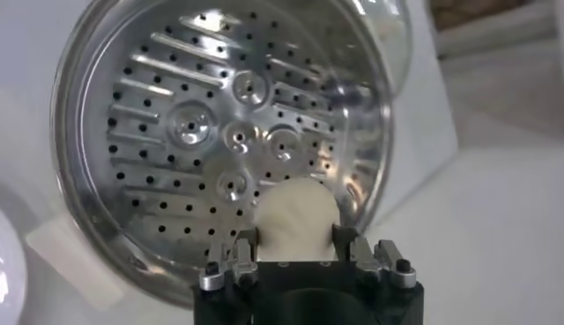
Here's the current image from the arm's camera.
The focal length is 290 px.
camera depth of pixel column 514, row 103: 81.9 centimeters
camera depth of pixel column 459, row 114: 89.1 centimeters
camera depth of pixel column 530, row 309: 37.6 centimeters
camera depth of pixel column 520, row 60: 104.2 centimeters
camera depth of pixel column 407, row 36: 60.9 centimeters
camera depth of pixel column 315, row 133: 34.0 centimeters
